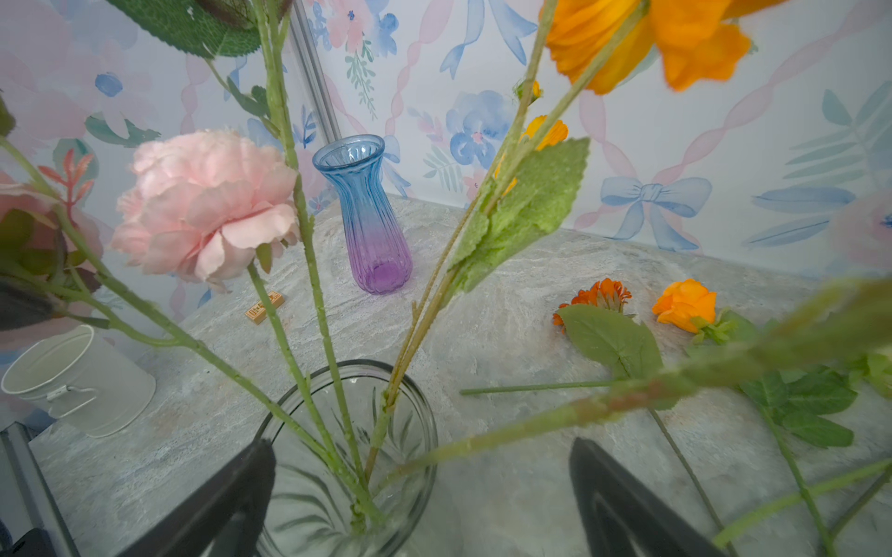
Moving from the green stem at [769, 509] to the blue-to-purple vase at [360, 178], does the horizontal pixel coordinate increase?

no

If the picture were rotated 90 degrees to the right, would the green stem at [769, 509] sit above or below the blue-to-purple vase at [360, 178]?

below

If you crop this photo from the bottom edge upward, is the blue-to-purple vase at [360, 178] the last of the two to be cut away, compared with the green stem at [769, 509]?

yes

